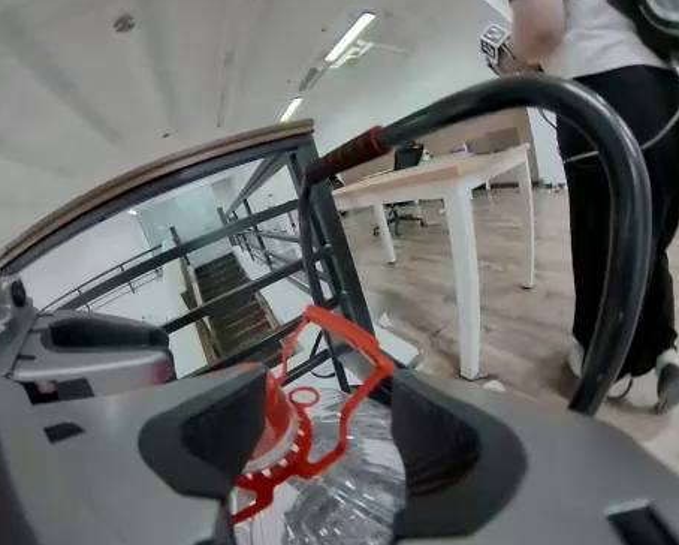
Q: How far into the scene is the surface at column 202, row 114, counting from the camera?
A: roughly 4.04 meters
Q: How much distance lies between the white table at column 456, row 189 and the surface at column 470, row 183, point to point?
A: roughly 0.07 meters
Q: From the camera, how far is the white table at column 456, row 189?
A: roughly 0.51 meters
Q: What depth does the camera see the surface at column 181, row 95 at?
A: roughly 3.02 meters
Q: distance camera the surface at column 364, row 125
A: roughly 4.66 meters
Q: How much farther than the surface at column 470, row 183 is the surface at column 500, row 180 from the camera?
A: roughly 2.63 meters
